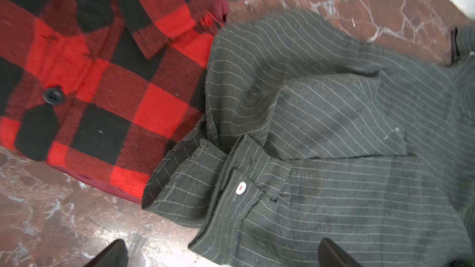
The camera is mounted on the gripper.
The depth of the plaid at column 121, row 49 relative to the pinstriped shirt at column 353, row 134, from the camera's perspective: closer.
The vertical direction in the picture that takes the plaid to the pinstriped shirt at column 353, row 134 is down.
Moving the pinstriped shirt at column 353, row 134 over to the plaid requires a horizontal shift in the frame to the left.
